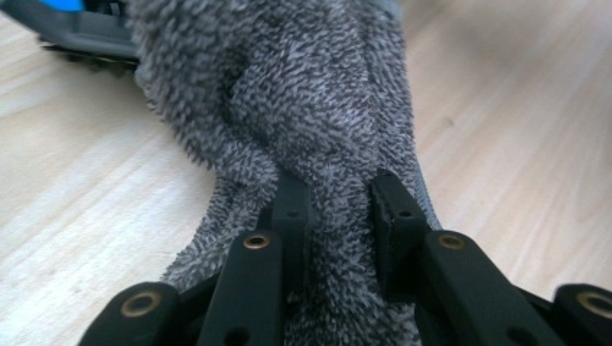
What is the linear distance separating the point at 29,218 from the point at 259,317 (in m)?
0.096

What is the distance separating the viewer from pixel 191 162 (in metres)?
0.118

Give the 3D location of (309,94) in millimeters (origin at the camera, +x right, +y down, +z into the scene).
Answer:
(1, -20, 81)

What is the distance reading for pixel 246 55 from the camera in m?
0.081

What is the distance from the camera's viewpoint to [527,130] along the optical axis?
165 mm

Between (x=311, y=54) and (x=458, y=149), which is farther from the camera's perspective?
(x=458, y=149)

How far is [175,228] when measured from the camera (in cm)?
11.0

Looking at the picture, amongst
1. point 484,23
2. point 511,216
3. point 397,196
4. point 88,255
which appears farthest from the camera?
point 484,23

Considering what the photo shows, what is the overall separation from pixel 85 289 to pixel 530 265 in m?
0.178

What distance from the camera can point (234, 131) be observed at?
0.293 feet

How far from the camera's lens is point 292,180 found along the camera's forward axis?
87mm

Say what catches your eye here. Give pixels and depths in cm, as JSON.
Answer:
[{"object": "grey fluffy towel", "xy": [303, 108], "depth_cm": 8.1}]

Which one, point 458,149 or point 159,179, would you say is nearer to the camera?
point 159,179

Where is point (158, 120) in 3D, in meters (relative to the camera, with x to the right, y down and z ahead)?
(-0.056, -0.020, 0.118)

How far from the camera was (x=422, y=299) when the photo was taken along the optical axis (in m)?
0.071

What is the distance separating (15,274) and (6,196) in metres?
0.025

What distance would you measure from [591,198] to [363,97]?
157 millimetres

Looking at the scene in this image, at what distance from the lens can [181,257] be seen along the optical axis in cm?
9.5
